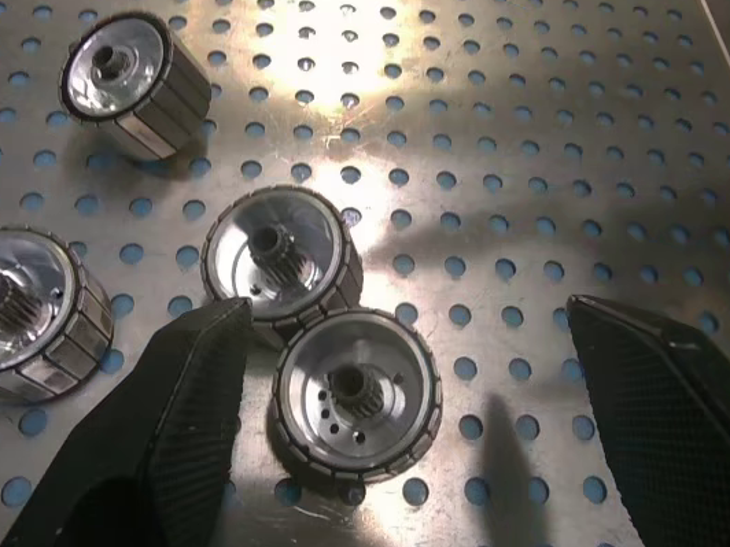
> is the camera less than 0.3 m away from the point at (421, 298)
Yes
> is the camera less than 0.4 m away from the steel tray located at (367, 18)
Yes
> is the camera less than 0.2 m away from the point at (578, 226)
Yes
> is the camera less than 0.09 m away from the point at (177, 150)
No
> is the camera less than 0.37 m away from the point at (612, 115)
Yes
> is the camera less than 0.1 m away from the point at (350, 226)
No
